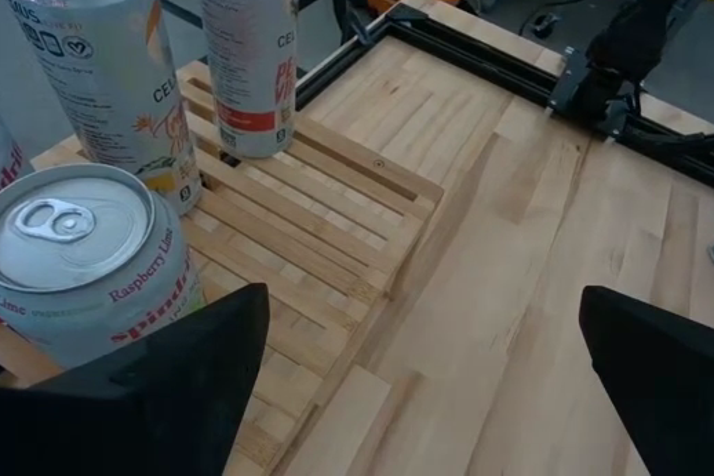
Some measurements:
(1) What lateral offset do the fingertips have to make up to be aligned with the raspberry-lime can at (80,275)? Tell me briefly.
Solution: Should be 112 millimeters to the left.
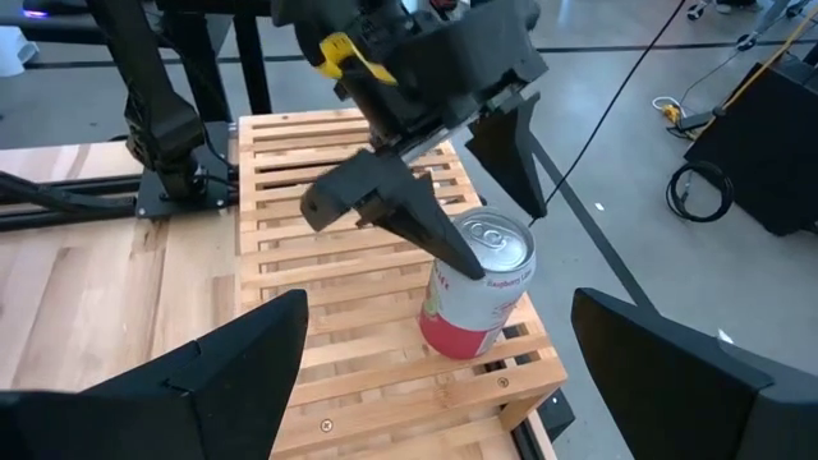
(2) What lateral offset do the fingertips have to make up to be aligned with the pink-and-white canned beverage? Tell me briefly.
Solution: Should be 32 millimeters to the right.
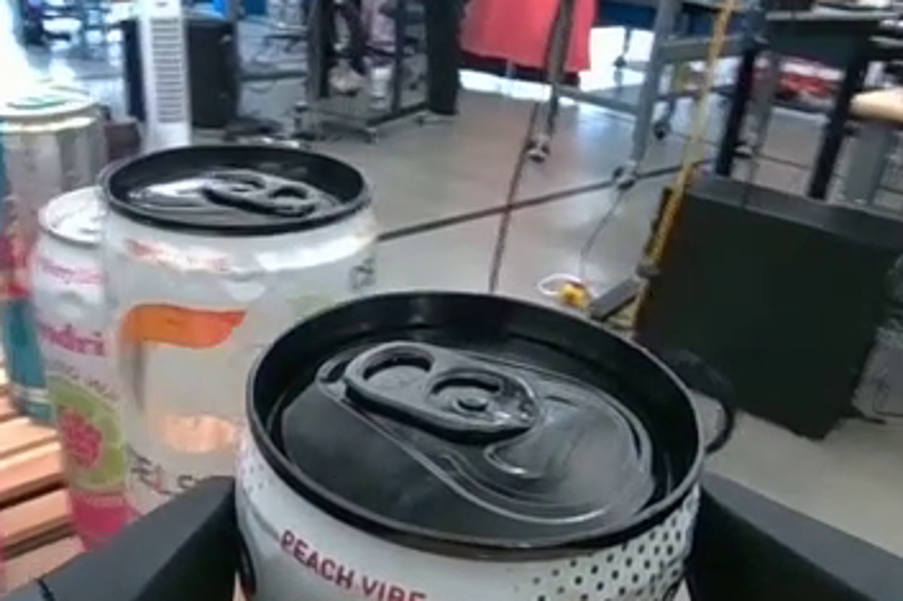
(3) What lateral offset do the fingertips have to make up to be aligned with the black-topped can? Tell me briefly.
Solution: Should be 4 millimeters to the left.
